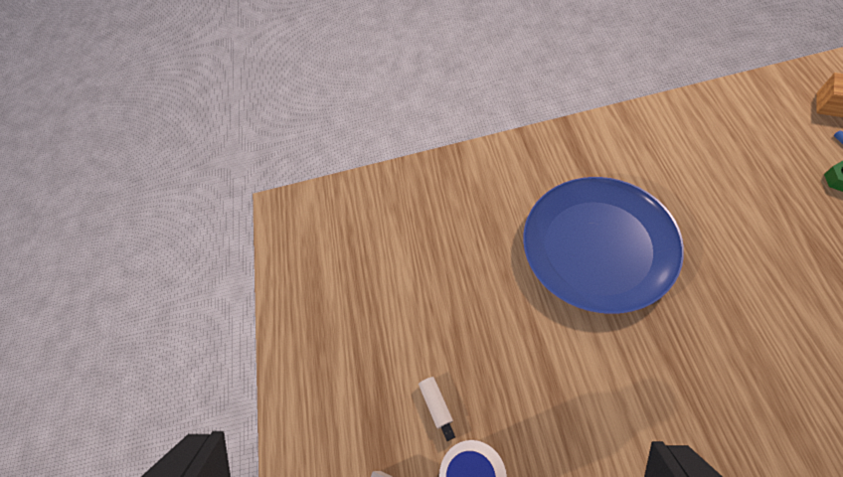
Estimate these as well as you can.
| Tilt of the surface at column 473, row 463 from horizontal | 0 deg |
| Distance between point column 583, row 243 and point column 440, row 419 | 207 mm |
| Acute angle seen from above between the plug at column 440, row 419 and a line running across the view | 66 deg |
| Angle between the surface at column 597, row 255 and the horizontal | 0 deg |
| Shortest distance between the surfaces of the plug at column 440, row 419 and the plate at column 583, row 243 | 126 mm |
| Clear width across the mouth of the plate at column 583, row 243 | 136 mm |
